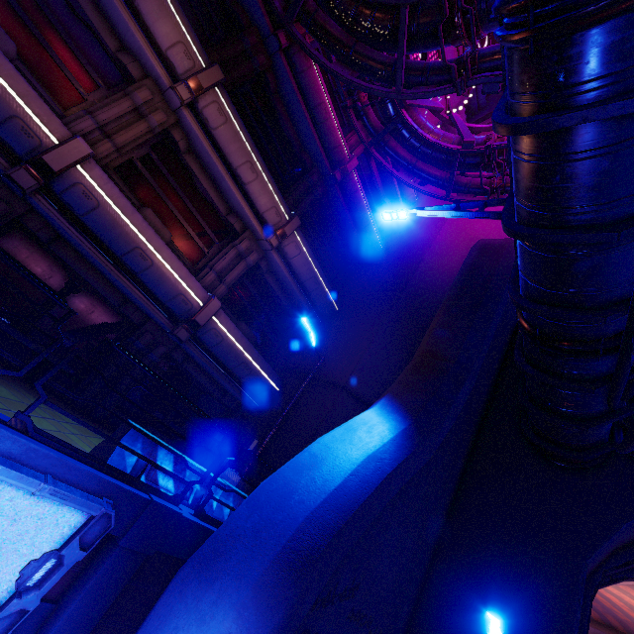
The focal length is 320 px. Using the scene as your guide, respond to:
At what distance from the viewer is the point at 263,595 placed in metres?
3.65

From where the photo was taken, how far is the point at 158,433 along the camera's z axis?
1044cm

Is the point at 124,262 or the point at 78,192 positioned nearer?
the point at 78,192

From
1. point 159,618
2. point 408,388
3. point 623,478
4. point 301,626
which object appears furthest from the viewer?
point 623,478

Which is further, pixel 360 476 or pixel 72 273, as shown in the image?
pixel 72 273

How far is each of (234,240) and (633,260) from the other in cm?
1054

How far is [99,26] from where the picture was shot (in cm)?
820

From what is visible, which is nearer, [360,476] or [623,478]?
[360,476]

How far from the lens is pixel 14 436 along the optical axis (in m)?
3.21

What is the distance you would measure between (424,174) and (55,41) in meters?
13.2

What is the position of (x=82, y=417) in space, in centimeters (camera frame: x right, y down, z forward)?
(-591, 254, 800)

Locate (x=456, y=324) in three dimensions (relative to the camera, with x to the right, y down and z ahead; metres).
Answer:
(3.76, 0.20, 8.57)

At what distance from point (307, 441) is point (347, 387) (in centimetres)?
235

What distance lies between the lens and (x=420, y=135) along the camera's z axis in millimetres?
12898

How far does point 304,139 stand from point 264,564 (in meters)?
14.1

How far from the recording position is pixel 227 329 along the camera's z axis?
10.8 metres

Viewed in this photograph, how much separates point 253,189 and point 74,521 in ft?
33.1

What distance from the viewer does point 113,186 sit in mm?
8023

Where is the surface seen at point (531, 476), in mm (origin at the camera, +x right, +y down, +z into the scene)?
(5909, 4408, 8734)

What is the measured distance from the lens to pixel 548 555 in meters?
7.55

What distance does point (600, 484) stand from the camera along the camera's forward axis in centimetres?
802

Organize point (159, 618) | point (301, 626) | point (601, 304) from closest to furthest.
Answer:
1. point (159, 618)
2. point (301, 626)
3. point (601, 304)

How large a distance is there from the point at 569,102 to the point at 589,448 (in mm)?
8124
